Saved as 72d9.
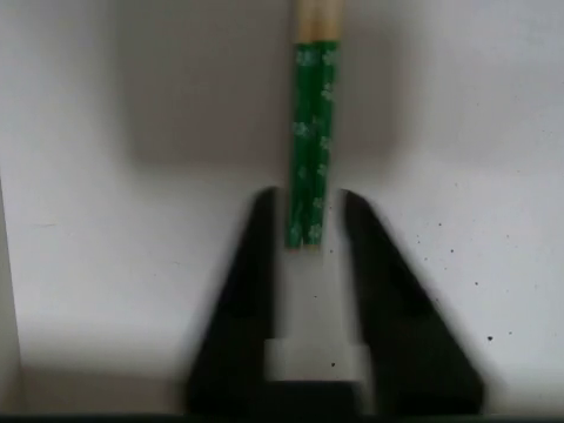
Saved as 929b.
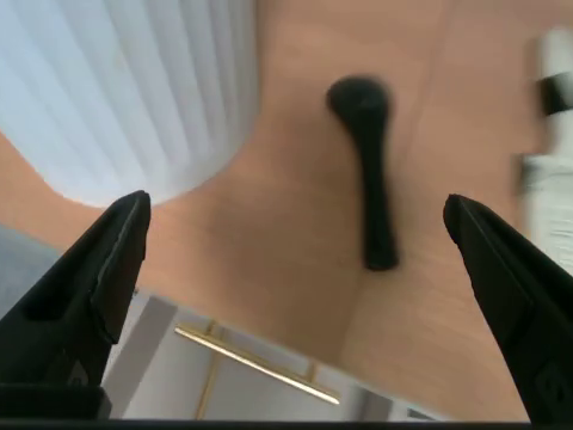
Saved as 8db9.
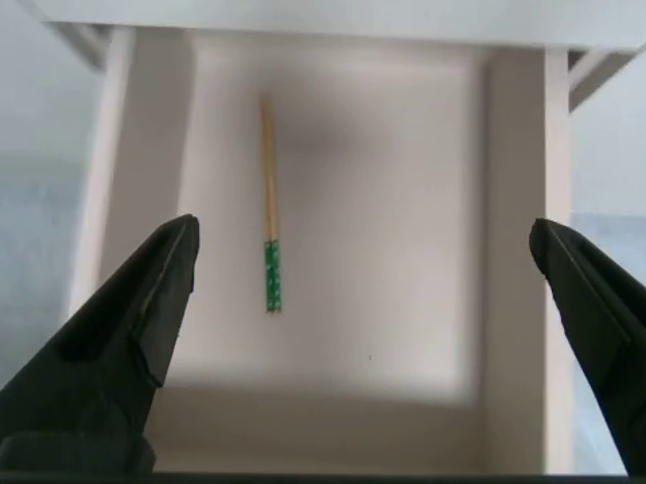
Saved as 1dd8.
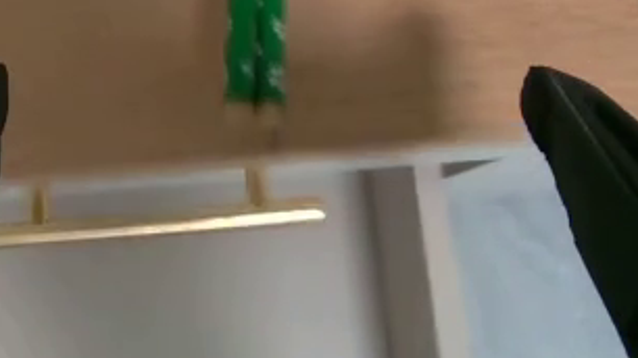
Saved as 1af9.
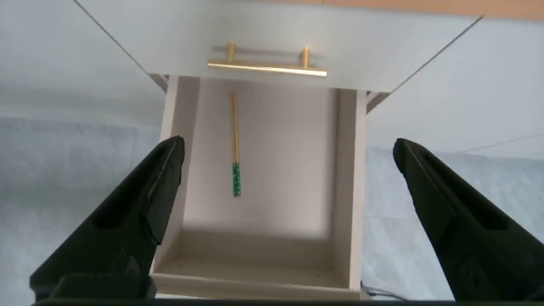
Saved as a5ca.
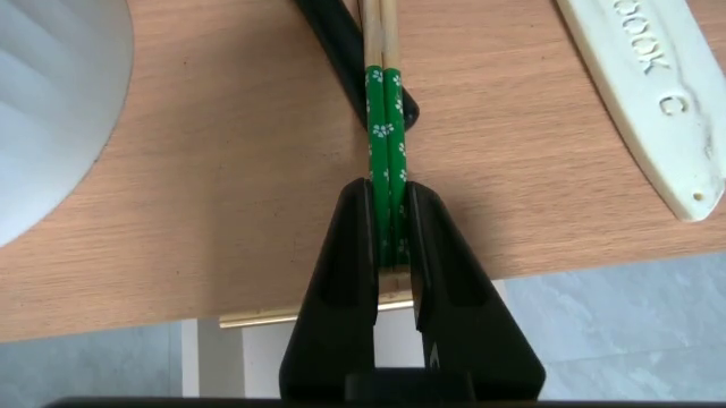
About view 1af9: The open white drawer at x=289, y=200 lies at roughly 609 mm from the camera.
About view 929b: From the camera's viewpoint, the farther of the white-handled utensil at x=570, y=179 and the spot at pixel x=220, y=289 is the white-handled utensil at x=570, y=179.
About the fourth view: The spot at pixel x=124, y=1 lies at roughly 178 mm from the camera.
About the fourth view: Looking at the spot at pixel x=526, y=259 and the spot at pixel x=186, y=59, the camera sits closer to the spot at pixel x=186, y=59.
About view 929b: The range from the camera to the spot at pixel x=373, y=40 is 318 mm.
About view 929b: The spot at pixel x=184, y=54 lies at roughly 162 mm from the camera.
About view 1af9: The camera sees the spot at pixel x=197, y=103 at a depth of 610 mm.
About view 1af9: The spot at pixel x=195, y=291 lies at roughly 461 mm from the camera.
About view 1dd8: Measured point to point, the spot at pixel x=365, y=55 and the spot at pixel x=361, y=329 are 420 mm apart.
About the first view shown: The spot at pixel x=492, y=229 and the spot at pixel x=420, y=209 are 35 mm apart.
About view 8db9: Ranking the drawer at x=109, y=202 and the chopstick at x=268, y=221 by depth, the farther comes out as the chopstick.
